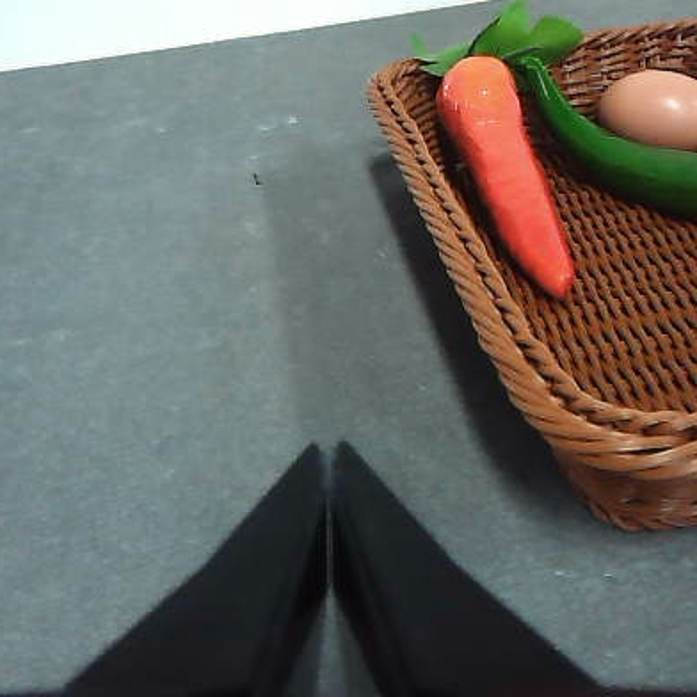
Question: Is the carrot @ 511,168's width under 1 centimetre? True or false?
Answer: False.

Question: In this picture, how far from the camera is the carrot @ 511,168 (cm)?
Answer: It's 35.5 centimetres away.

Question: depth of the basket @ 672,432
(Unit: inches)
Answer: The camera is 7.6 inches from the basket @ 672,432.

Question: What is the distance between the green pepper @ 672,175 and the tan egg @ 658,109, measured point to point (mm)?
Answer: Estimated: 49 millimetres.

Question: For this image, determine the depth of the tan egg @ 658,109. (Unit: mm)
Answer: I'd say 394 millimetres.

